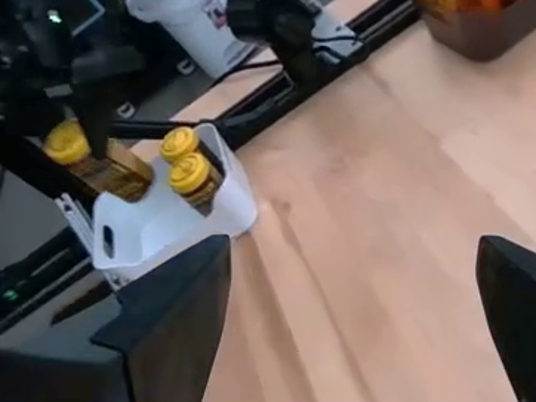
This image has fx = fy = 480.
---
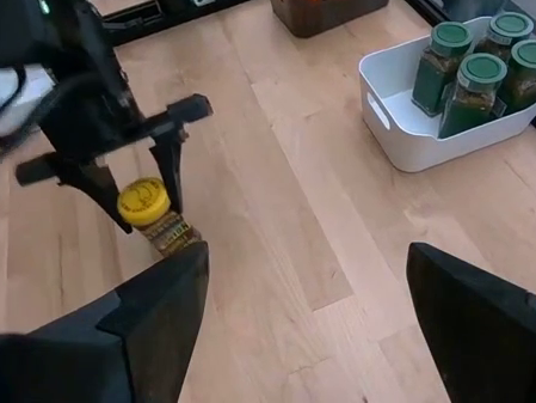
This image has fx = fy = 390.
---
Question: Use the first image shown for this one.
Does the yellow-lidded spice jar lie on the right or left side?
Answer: Left

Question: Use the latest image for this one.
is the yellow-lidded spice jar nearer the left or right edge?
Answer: Left

